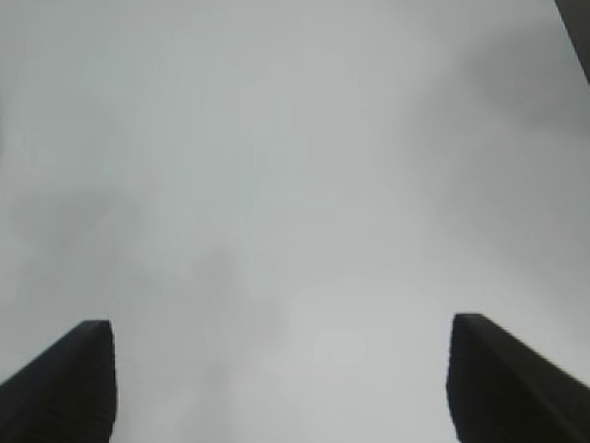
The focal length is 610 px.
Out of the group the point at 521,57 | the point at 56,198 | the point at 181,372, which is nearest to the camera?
the point at 181,372

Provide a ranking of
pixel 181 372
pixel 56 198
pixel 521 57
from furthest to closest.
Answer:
pixel 521 57, pixel 56 198, pixel 181 372

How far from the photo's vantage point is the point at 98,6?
56.6 centimetres

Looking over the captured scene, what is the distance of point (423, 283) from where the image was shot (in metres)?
0.381

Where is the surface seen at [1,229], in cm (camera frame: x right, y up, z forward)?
(-20.2, -0.5, 41.5)

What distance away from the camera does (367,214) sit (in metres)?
0.414

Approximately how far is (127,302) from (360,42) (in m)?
0.299

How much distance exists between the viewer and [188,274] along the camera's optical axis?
390mm

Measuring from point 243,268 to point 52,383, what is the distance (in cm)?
29.9

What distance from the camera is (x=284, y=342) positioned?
360mm

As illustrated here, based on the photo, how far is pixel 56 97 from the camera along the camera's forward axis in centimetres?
49.1

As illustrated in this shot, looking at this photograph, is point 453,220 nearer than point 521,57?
Yes

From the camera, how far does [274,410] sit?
1.108ft

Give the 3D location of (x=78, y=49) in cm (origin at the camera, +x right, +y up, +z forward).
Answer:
(-19.1, 15.2, 52.9)

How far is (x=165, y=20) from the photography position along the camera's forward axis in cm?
55.0

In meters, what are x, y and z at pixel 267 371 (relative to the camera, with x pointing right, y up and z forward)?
(-0.016, -0.086, 0.350)

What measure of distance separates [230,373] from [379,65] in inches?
11.26

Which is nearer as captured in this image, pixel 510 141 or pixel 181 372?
pixel 181 372

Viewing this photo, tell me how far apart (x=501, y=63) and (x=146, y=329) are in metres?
0.349

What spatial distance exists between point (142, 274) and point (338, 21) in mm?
294

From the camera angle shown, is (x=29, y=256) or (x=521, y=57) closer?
(x=29, y=256)

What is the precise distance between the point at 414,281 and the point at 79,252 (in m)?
0.218

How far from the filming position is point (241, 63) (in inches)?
20.14
